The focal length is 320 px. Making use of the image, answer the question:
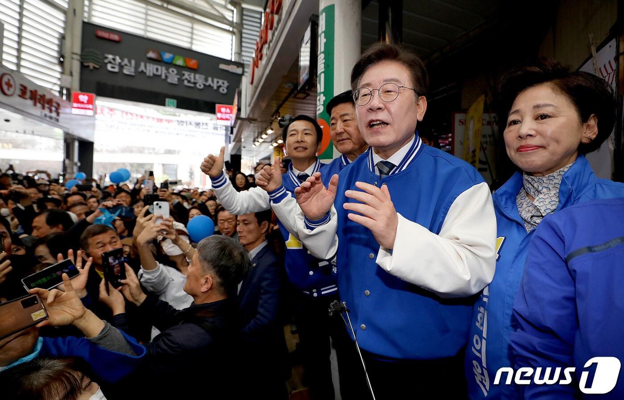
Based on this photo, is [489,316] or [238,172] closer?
[489,316]

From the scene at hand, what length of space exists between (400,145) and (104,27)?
15902mm

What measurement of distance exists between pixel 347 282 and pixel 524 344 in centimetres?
61

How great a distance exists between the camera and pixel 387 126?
1175 millimetres

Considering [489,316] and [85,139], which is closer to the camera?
[489,316]

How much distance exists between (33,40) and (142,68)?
138 inches

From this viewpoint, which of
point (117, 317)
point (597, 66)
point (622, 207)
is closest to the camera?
point (622, 207)

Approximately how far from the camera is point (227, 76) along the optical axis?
15.1 meters

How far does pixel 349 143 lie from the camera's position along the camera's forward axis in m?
2.21

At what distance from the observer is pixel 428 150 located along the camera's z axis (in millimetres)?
1221

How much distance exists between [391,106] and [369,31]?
4.55 meters

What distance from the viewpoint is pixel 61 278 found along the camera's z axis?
1.56 m

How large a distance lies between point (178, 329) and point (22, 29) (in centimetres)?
1357

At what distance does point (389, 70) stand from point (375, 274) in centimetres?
74

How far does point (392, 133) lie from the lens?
1.17 m

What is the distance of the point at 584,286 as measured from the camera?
74 cm

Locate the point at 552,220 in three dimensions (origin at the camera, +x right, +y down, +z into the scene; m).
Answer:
(0.63, 0.05, 0.86)

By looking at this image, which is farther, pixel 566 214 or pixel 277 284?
pixel 277 284

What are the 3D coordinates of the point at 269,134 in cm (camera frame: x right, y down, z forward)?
(-180, -275, 1373)

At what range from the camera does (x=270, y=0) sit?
709 centimetres

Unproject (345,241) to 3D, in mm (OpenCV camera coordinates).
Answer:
(137, 171, 1342)

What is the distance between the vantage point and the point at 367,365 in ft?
4.19

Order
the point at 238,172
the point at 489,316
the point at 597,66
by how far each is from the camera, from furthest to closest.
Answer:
the point at 238,172, the point at 597,66, the point at 489,316
